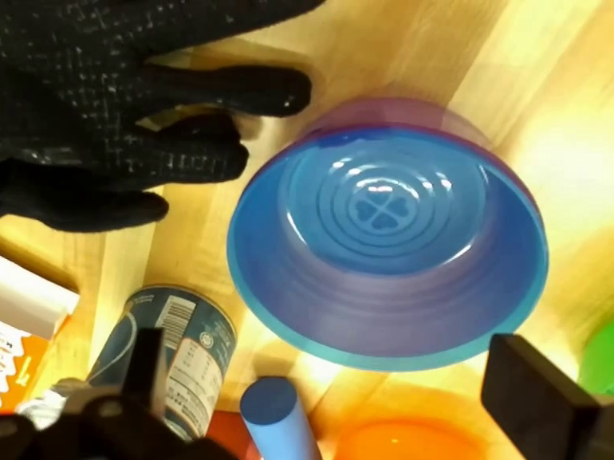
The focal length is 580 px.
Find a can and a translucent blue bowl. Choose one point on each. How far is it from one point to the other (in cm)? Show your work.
Can: pixel (171, 308), depth ≈ 33.6 cm
Translucent blue bowl: pixel (387, 253), depth ≈ 27.4 cm
Gap across the image ≈ 11.0 cm
Depth gap = 33.6 - 27.4 = 6.2 cm
Distance = √(gap across the image² + depth gap²) = √(11.0² + 6.2²) = 12.6 cm
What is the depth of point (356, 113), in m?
0.232
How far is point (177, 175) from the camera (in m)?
0.253
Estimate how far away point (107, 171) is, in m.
0.248
